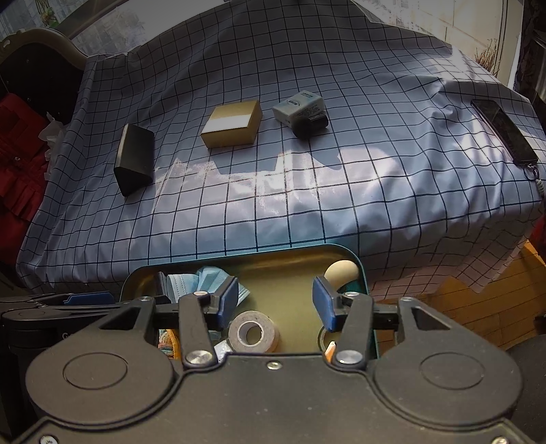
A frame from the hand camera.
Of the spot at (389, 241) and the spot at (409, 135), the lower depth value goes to the spot at (389, 241).
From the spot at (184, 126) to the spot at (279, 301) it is 404 mm.
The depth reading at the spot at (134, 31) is 664 mm.
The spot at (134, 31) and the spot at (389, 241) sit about 1092 mm from each other.
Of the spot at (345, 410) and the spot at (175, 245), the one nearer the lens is the spot at (345, 410).
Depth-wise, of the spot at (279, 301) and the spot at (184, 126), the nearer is the spot at (279, 301).
